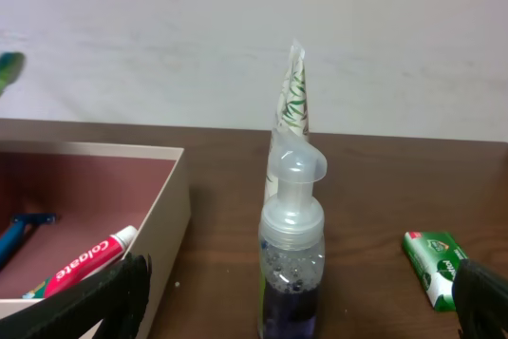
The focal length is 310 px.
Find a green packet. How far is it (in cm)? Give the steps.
Location: (434, 253)
Edge pixels: (418, 277), (464, 254)
Size in the image = √((464 − 418)² + (277 − 254)²) = 51 px
True size ≈ 5.3 cm
Distance from the camera = focal length × true size / size in the image = 310 × 5.3 / 51 = 32.2 cm
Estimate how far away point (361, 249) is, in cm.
35.3
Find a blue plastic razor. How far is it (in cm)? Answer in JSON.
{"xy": [21, 219], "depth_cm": 32.5}
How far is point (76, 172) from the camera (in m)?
0.330
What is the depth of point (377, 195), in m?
0.451
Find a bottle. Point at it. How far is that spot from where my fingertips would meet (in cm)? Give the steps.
Where the fingertips would meet: at (299, 282), depth ≈ 9.5 cm
Bottle: at (291, 227), depth ≈ 18.4 cm
Forward = object depth − fingertip depth = 18.4 − 9.5 = 8.9 cm
Right of the fingertips ≈ -0.5 cm
Down from the fingertips ≈ 0.0 cm
Distance = √(forward² + right² + down²) = √(8.9² + (-0.5)² + 0.0²) = 8.9 cm
